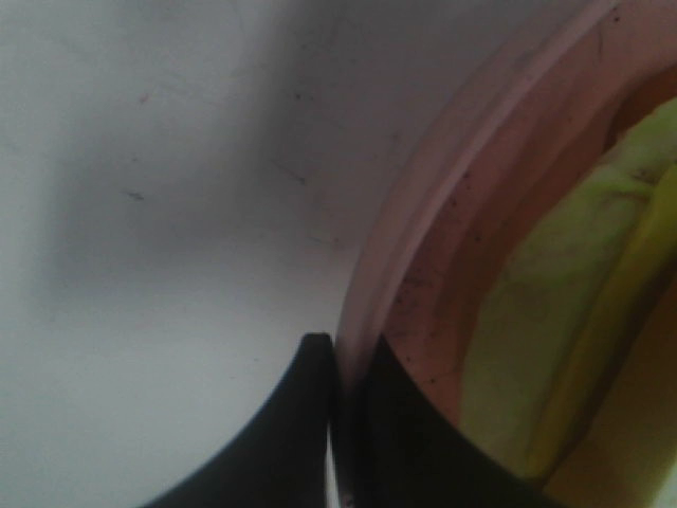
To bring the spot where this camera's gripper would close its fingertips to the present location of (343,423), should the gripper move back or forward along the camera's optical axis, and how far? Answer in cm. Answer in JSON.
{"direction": "back", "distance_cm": 2.2}

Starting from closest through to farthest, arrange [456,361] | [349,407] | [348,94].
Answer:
[349,407] → [456,361] → [348,94]

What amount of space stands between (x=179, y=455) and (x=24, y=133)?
115 millimetres

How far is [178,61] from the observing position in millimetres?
128

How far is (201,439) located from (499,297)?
0.12m

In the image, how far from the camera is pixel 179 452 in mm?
180

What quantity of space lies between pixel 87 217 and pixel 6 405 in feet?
0.21

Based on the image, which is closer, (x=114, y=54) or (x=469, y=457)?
(x=469, y=457)

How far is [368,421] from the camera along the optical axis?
0.08 metres

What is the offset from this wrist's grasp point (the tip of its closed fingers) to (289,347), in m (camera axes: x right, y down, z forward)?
(-0.017, 0.007, 0.055)

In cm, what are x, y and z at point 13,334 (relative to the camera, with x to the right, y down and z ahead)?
(-8.8, 2.7, 14.4)

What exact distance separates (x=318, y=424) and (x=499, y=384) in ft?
0.17

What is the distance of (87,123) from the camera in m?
0.13

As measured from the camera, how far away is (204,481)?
0.212 feet

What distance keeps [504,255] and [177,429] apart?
123mm

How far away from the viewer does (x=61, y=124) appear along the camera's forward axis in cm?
12.5

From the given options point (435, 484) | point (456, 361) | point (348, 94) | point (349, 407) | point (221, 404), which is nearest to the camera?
point (435, 484)

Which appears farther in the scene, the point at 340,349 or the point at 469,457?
the point at 340,349

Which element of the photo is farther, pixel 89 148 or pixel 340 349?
pixel 89 148

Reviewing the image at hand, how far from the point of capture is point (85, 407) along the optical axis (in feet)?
0.53

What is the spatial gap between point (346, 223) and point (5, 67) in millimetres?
94

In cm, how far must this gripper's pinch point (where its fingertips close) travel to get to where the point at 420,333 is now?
2.0

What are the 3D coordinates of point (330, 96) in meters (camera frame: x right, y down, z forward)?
(-0.002, -0.037, 0.144)

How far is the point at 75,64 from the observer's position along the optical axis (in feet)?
0.40

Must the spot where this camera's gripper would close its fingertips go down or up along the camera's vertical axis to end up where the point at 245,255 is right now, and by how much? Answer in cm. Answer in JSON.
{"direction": "up", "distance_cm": 2.5}

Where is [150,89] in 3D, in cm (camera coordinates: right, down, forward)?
(-4.5, -3.5, 12.8)

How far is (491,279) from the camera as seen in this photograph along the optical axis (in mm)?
115
